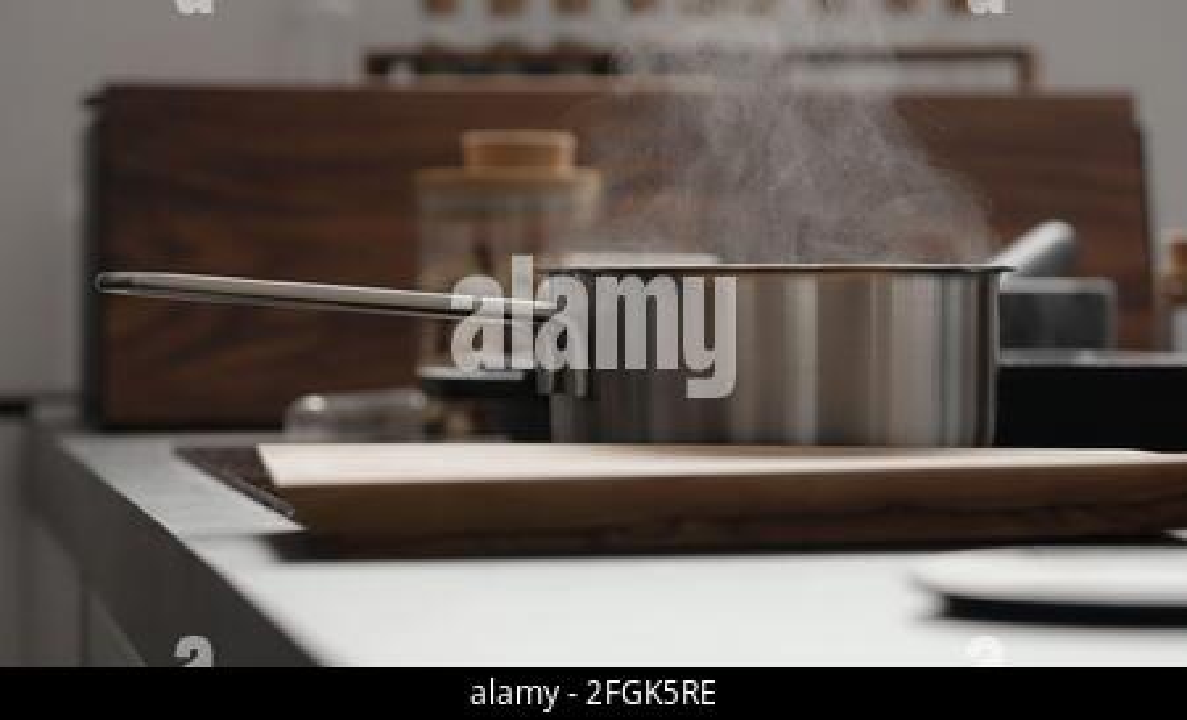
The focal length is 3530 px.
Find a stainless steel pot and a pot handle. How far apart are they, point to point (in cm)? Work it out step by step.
Stainless steel pot: pixel (779, 354), depth ≈ 144.3 cm
Pot handle: pixel (317, 299), depth ≈ 142.5 cm
Offset across the image ≈ 18.9 cm
Depth offset = 144.3 - 142.5 = 1.8 cm
Total distance = √(offset across the image² + depth offset²) = √(18.9² + 1.8²) = 19.0 cm
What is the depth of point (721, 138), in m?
1.650
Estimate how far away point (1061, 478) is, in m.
1.353
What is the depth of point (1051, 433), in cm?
164.9
